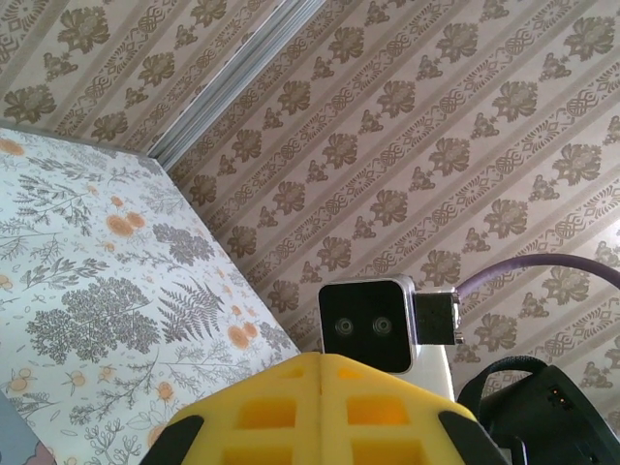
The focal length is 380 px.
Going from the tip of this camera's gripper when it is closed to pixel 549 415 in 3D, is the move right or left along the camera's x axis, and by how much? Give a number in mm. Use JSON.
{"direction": "right", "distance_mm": 121}

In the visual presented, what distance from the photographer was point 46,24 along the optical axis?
0.463 m

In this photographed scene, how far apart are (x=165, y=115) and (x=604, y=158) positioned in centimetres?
77.4

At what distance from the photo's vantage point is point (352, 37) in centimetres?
69.5

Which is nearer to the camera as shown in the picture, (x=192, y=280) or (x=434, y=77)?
(x=192, y=280)

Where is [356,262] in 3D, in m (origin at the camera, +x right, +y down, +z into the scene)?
(0.081, 0.054, 0.706)

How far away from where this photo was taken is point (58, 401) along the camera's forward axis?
0.320 m

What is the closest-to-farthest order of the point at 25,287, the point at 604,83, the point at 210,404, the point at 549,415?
the point at 210,404, the point at 549,415, the point at 25,287, the point at 604,83

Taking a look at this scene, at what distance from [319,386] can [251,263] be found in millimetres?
709

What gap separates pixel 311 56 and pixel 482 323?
1.898 ft

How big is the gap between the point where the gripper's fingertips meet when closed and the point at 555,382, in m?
0.175

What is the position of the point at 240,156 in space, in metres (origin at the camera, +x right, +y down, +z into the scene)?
(-0.148, -0.157, 0.771)

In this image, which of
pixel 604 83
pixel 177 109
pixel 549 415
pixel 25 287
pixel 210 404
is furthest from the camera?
pixel 177 109

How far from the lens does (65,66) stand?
20.56 inches

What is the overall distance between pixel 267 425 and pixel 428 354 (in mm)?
113

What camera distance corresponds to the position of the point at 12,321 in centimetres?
33.5

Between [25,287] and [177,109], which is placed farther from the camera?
[177,109]

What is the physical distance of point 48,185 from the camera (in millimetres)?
484

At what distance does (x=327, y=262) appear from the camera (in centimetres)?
72.3

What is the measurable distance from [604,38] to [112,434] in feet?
2.724

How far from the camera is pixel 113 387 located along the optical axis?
1.202 feet

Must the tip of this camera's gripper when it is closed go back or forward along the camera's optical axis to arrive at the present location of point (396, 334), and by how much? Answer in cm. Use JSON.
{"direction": "forward", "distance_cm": 7.1}

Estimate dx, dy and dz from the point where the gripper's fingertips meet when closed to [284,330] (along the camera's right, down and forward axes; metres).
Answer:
(-0.060, 0.161, 0.659)

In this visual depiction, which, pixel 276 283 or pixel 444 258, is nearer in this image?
pixel 444 258

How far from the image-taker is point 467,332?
65.3 centimetres

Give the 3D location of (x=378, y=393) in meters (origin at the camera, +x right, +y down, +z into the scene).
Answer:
(0.012, 0.031, 0.071)

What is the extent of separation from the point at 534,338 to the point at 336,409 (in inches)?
26.80
